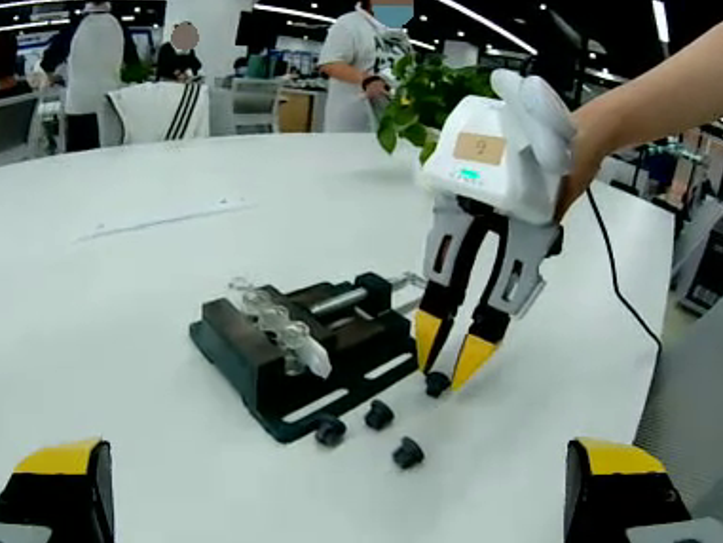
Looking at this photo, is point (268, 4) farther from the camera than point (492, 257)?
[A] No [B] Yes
[B]
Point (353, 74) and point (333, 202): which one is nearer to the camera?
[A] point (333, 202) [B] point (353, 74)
[A]
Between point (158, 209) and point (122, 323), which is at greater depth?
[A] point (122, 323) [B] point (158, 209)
[B]
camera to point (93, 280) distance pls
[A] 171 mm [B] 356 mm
[B]
